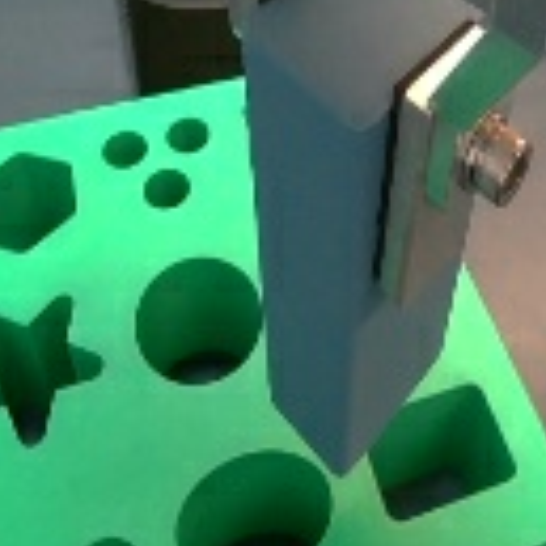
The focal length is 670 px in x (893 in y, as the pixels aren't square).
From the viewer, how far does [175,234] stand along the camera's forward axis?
0.997ft

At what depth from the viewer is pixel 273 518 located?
271 millimetres

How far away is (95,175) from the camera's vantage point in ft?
1.066

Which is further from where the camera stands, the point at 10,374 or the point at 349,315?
the point at 10,374

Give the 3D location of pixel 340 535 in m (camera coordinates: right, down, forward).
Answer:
(0.024, 0.069, 0.227)

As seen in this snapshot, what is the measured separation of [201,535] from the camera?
25.5 cm

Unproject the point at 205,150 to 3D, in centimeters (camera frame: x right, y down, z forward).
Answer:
(-3.3, -4.5, 33.5)

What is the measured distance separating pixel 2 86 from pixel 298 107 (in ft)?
1.236

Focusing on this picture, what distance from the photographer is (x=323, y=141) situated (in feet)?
0.397

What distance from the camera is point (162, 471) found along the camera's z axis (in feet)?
0.790

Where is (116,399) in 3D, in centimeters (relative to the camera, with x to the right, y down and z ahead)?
(-6.0, 3.7, 25.7)

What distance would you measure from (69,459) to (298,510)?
3.52 inches

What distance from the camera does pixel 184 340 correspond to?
321 millimetres

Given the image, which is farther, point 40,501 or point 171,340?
point 171,340

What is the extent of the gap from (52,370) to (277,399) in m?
0.141

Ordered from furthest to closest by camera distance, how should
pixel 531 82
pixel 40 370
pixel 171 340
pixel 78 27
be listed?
pixel 78 27
pixel 531 82
pixel 171 340
pixel 40 370

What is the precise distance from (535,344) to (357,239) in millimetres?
239

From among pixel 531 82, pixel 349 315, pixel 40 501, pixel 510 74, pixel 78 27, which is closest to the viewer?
pixel 510 74

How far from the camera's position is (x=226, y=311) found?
0.313m

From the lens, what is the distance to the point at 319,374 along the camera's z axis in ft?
0.547

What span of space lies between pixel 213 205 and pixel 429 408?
0.402 feet

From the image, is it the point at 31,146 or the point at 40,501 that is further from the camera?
the point at 31,146

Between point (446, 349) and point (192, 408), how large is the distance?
0.105m
